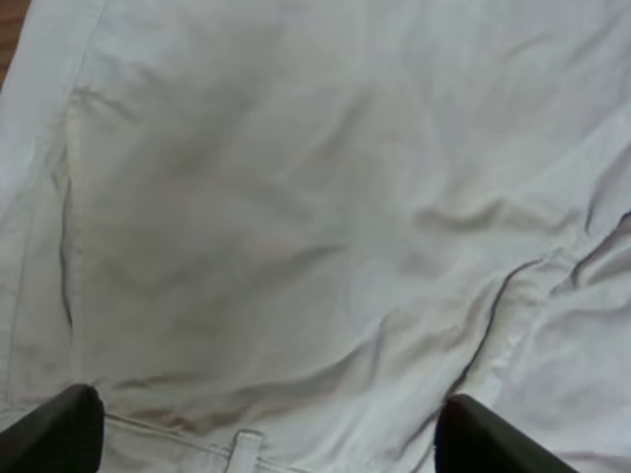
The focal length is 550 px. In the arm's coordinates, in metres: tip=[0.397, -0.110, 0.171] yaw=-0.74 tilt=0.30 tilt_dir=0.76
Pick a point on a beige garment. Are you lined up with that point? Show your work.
Beige garment: pixel (348, 114)
Going straight down, the gripper lands at: (264, 235)
Gap right in the picture ≈ 0.039 m
Gap up in the picture ≈ 0.059 m
Picture right, in the arm's axes = (cos(yaw), sin(yaw)) = (cos(-0.74), sin(-0.74)) = (0.738, -0.674)
Picture up, in the arm's axes = (-sin(yaw), cos(yaw)) = (0.674, 0.738)
Move = gap right × picture right + gap up × picture up = 0.039 × (0.738, -0.674) + 0.059 × (0.674, 0.738) = (0.069, 0.017) m
New position = tip + move = (0.397, -0.110) + (0.069, 0.017) = (0.466, -0.093) m
Length of the move = √(0.069² + 0.017²) = 0.071 m
Lined up (within 0.02 m)? 0.071 ≥ 0.02, so no
